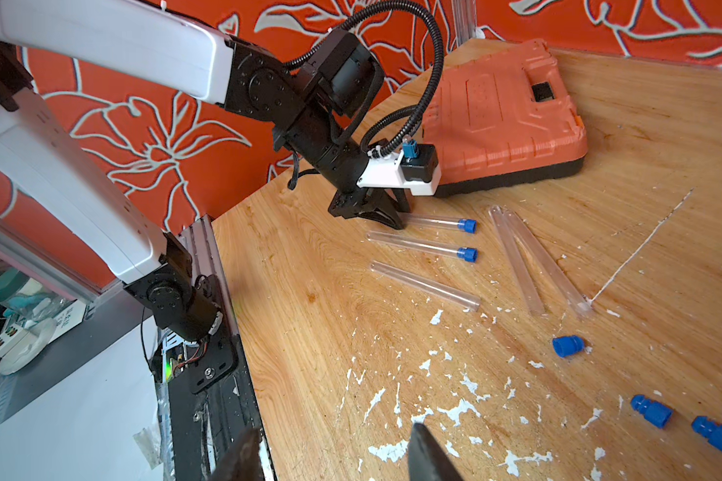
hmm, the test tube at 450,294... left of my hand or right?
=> right
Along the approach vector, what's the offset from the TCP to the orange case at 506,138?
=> around 38.2 centimeters
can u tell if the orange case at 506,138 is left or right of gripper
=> right
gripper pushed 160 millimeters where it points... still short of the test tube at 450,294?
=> yes
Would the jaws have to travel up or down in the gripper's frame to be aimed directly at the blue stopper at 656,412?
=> down
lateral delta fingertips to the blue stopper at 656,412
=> 23.7 centimeters right
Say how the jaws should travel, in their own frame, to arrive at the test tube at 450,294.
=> 13.0 centimeters right / 11.7 centimeters down / 25.7 centimeters forward
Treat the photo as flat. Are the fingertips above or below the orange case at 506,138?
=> below
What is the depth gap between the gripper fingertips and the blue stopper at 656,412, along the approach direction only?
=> around 10.9 centimeters
